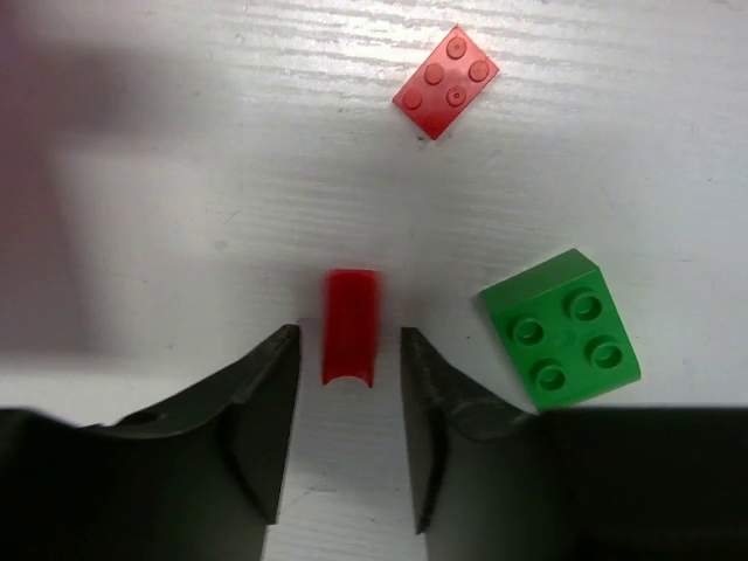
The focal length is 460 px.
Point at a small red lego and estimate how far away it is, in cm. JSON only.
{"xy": [458, 69], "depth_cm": 11.8}
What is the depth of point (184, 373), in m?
0.17
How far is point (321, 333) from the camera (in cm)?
15.5
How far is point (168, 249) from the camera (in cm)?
15.0
